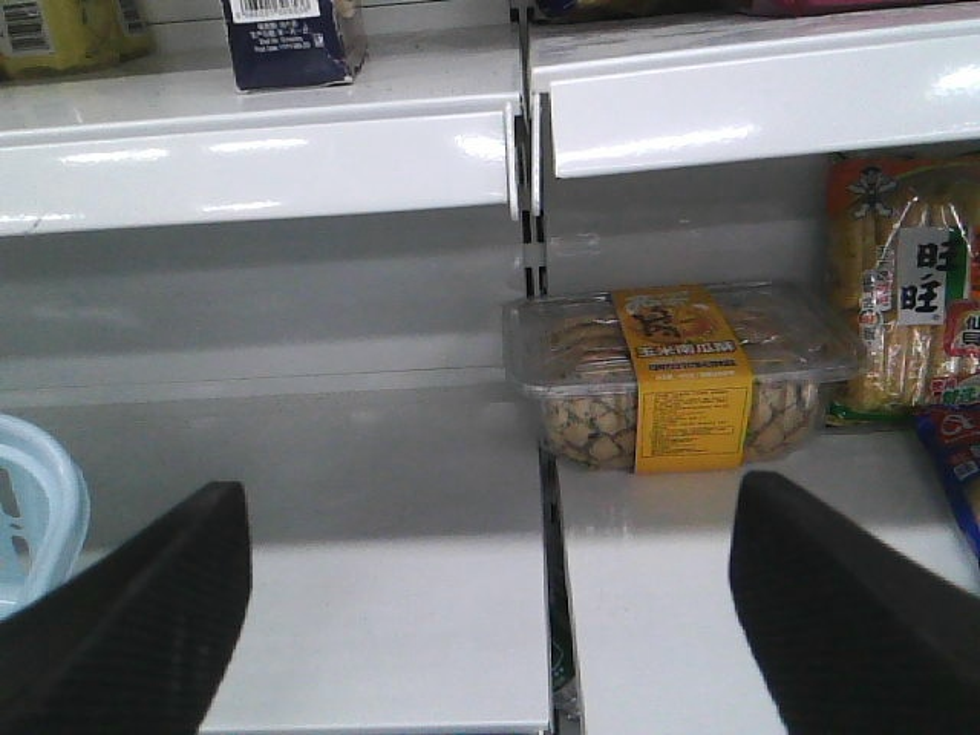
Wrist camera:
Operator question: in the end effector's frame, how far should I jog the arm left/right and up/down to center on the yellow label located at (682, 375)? 12.6 cm to the right, then 12.5 cm down
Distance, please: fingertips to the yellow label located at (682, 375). 38.8 cm
